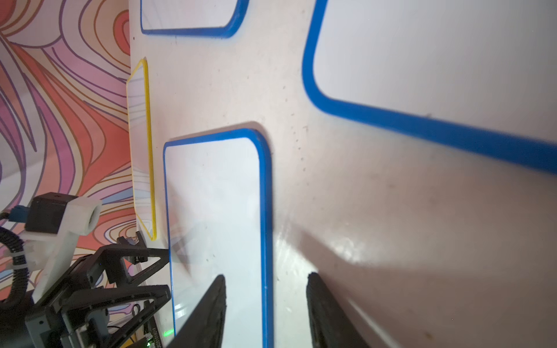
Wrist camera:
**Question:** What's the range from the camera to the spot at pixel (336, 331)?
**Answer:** The spot at pixel (336, 331) sits about 6.1 cm away.

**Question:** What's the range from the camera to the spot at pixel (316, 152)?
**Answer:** The spot at pixel (316, 152) sits about 9.1 cm away.

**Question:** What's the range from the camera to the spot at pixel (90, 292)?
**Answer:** The spot at pixel (90, 292) sits about 18.3 cm away.

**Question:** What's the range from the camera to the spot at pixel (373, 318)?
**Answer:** The spot at pixel (373, 318) sits about 7.9 cm away.

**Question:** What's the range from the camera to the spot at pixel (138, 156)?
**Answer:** The spot at pixel (138, 156) sits about 41.2 cm away.

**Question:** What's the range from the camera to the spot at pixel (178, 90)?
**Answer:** The spot at pixel (178, 90) sits about 21.6 cm away.

